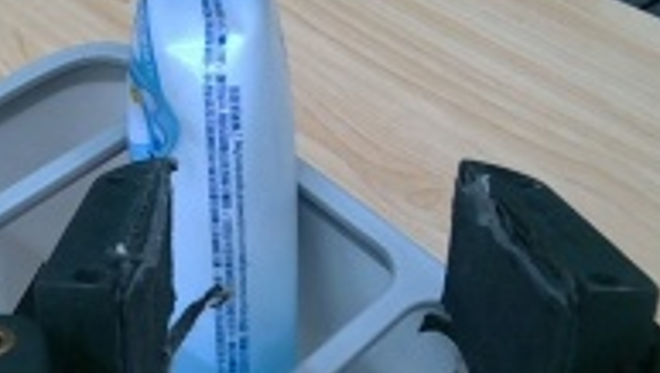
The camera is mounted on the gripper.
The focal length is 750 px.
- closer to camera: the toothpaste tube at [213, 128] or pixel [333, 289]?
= toothpaste tube at [213, 128]
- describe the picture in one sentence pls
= Two worn black gripper jaws are open in front of a light blue and white tube-like package with a line of printed text, with a grey plastic bin and a light wood-grain surface behind.
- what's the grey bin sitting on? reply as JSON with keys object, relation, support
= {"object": "grey bin", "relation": "on", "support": "wood-grain surface"}
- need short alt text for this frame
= Gripper jaws near a blue and white tube
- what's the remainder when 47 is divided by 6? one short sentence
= The remainder is 5.
